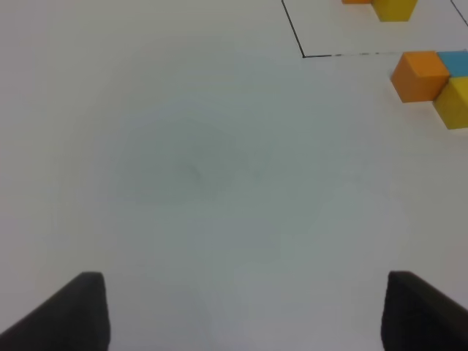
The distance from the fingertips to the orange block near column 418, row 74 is 413 mm.
